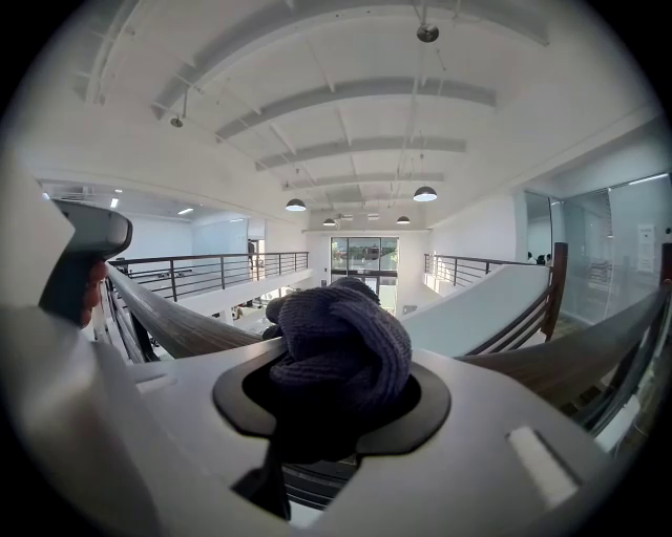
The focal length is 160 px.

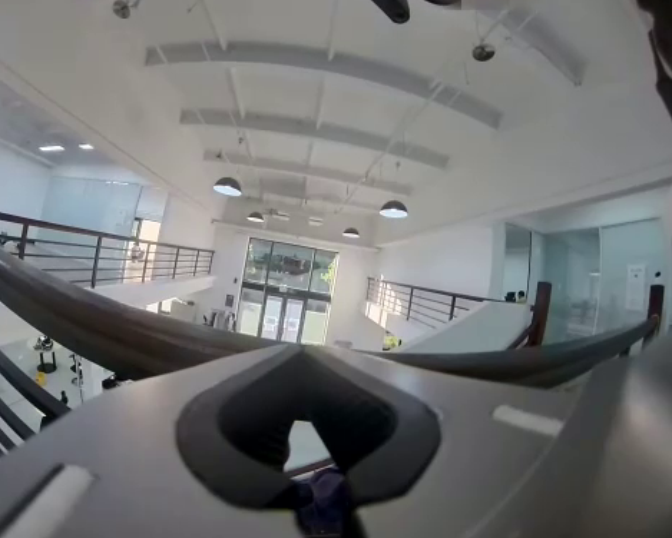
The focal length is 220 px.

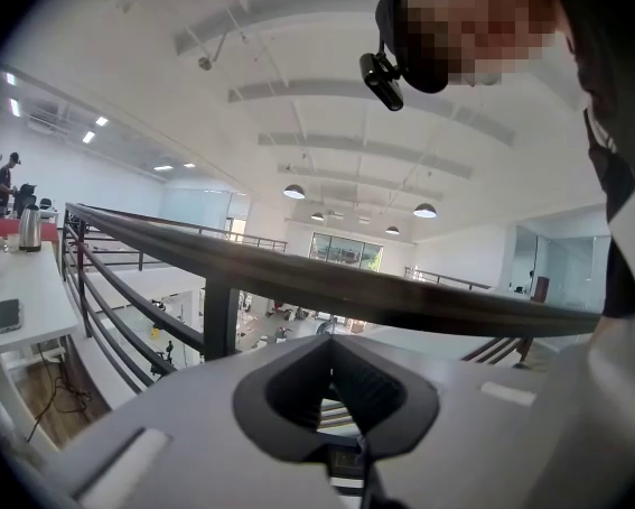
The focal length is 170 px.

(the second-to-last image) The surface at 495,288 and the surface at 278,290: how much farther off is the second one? 12.9 feet
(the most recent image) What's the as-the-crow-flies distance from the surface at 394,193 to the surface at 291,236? 13.9 feet
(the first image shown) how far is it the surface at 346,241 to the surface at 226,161 16.1 feet
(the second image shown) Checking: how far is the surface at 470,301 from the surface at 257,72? 14.7 feet
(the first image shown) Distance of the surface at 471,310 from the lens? 3.9 feet
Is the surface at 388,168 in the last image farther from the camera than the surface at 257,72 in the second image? yes
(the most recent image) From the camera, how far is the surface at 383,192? 15.8 feet
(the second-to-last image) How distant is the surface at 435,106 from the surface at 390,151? 3.7 feet
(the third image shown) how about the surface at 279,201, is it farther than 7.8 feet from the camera yes
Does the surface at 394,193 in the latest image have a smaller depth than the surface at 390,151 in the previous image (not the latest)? no
